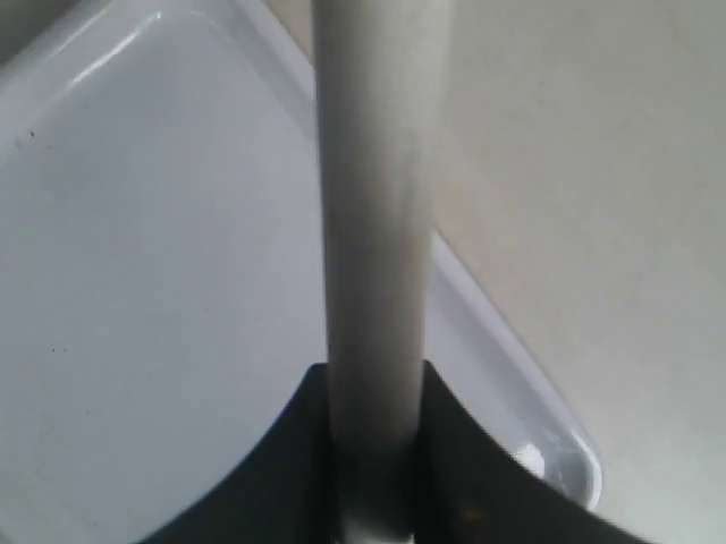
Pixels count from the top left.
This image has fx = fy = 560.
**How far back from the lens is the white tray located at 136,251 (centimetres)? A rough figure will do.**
20 cm

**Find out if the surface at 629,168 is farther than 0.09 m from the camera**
Yes

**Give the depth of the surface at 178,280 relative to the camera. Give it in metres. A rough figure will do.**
0.20 m

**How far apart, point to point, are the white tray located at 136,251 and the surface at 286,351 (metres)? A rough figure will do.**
0.06 m

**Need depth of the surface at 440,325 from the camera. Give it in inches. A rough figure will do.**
8 in

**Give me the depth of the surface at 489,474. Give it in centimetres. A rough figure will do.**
8 cm

